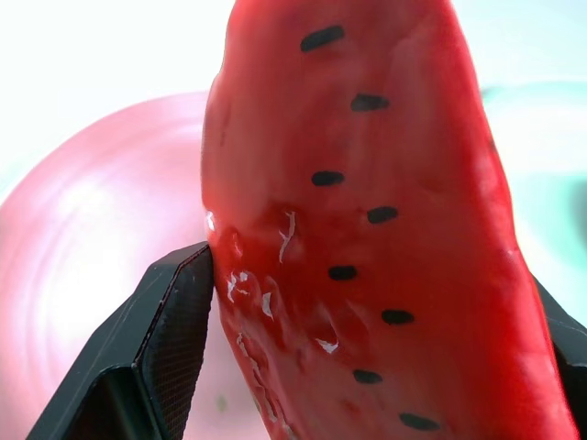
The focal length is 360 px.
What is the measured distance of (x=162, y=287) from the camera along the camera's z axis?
0.072 m

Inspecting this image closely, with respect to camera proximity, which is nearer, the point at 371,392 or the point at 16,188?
the point at 371,392

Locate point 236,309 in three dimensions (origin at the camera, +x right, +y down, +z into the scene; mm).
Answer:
(-14, 22, 90)

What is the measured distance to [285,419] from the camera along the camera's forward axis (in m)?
0.085

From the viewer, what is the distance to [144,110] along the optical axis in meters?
0.186

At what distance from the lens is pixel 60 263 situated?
0.155 m

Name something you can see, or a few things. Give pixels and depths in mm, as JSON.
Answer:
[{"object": "slice", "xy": [367, 229], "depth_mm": 60}, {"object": "pink plate", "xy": [100, 229], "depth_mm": 164}]

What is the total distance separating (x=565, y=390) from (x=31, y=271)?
0.594 feet

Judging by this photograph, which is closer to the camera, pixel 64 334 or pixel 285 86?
pixel 285 86

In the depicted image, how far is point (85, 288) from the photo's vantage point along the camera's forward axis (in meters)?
0.153

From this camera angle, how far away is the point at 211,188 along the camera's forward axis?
0.088 m

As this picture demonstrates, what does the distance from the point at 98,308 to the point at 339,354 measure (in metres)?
0.125

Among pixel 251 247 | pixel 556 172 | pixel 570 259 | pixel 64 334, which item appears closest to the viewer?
pixel 251 247

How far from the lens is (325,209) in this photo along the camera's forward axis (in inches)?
2.53

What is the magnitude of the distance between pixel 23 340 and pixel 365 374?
5.53 inches

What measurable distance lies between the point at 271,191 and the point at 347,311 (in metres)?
0.027

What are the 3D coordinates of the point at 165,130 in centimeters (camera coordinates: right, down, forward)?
(-6.7, -4.8, 18.9)

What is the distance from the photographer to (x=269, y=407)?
9.2 cm
